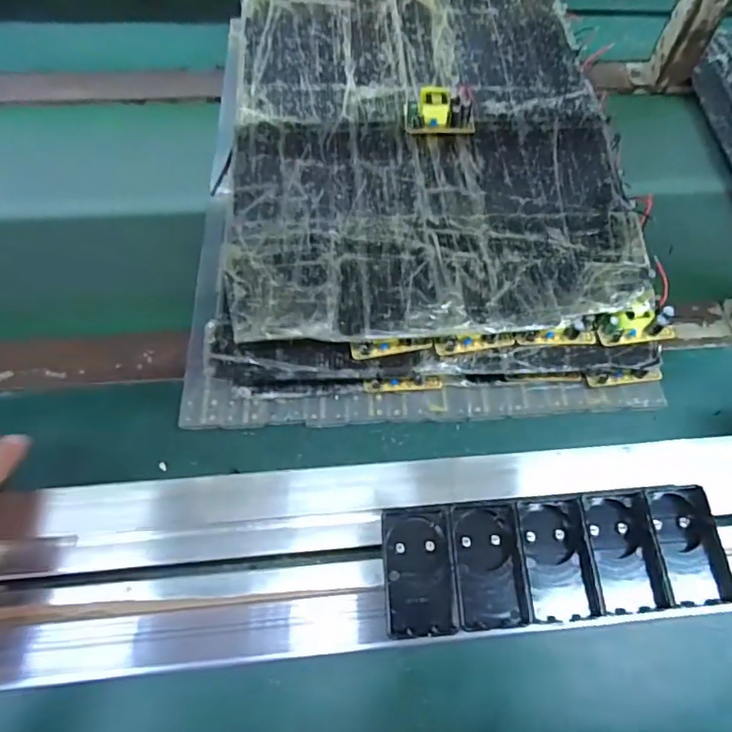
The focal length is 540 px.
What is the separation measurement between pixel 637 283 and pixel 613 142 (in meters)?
0.173

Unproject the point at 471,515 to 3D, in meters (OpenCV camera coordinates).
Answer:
(0.070, 0.097, 0.352)

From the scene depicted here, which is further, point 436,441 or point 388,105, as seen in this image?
point 388,105

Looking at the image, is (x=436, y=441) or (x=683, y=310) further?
(x=683, y=310)

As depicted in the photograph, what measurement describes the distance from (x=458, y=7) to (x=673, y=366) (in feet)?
1.445

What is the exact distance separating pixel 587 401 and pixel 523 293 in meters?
0.111

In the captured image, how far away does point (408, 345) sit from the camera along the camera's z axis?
418mm

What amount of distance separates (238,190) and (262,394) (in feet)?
0.571

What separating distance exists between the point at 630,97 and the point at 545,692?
0.632 m

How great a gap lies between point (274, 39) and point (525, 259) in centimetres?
35.6

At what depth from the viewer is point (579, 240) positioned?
1.406 feet

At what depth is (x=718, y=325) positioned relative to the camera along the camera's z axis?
47.2 cm

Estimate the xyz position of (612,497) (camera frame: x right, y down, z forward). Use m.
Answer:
(0.164, 0.087, 0.351)

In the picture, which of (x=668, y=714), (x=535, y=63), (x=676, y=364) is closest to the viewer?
(x=668, y=714)

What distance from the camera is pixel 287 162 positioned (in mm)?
471

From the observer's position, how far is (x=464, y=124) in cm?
47.8

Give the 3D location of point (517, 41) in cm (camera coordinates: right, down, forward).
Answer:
(16.0, -34.1, 53.8)

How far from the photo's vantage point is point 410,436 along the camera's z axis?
1.448 feet

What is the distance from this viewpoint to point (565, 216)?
438mm

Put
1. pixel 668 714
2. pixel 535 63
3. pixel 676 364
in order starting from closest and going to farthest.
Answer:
pixel 668 714 < pixel 676 364 < pixel 535 63

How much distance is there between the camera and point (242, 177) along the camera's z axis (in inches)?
18.34

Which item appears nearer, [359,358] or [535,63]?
[359,358]

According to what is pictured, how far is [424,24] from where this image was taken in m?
0.550
